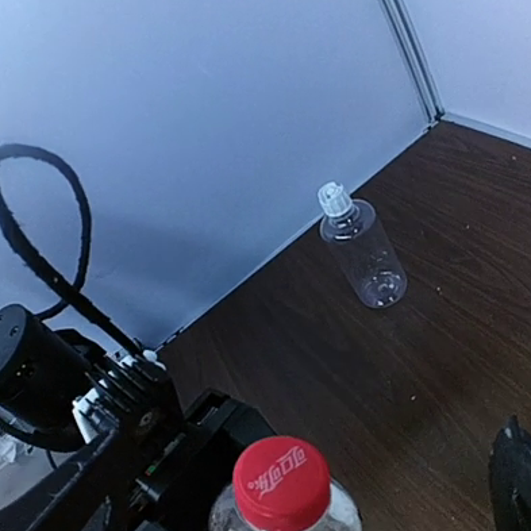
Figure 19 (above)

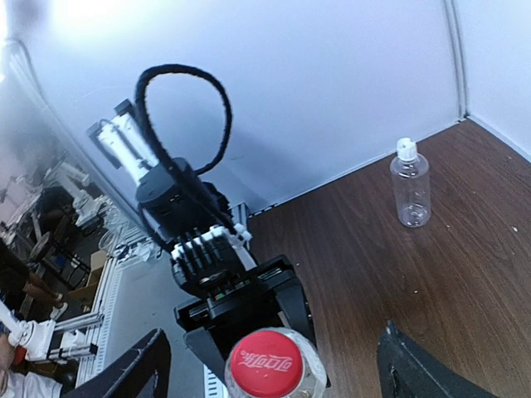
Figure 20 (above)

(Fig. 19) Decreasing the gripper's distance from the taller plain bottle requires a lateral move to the right.
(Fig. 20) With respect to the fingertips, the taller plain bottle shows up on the right side of the frame.
